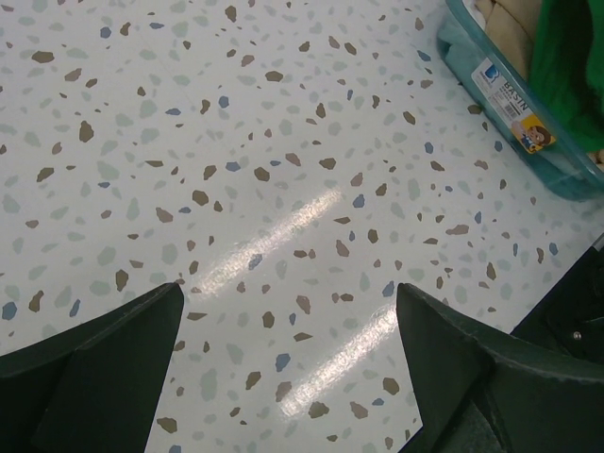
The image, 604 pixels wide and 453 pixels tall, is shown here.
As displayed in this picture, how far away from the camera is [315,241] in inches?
15.58

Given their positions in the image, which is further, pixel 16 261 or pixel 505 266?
pixel 505 266

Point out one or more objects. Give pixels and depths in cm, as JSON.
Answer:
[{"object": "small label", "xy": [519, 109], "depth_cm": 41.5}]

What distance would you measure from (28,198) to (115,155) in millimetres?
90

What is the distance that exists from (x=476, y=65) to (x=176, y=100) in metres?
0.356

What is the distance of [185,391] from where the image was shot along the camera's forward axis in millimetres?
335

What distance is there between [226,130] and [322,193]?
0.424 ft

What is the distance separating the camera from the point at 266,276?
0.376 m

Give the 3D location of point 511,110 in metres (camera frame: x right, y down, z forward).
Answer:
(0.240, -0.140, 0.430)

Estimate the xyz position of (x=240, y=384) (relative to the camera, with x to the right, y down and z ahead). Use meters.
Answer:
(-0.064, 0.146, 0.345)

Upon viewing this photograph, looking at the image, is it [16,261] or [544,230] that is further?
[544,230]

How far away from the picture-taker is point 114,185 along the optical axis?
0.373 m

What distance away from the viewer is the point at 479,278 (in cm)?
41.9

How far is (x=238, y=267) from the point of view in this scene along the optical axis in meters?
0.373

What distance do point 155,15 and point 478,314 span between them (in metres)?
0.512

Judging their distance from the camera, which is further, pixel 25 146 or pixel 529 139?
pixel 529 139

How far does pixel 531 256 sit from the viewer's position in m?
0.439

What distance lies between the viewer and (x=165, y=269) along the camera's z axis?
360 millimetres
